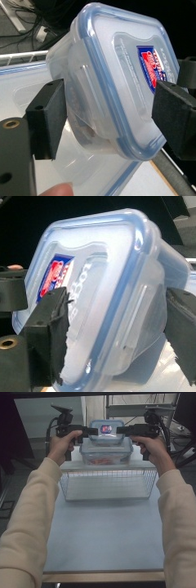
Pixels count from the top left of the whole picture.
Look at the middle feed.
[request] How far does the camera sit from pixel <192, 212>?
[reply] 175.5 centimeters
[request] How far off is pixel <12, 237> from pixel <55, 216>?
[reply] 26.2 centimeters
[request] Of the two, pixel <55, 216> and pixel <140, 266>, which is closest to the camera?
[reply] Pixel <140, 266>
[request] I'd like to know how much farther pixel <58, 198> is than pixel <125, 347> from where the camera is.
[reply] 107.4 centimeters
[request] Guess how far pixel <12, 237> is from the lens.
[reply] 109.6 centimeters
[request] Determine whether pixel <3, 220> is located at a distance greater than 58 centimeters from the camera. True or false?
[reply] True
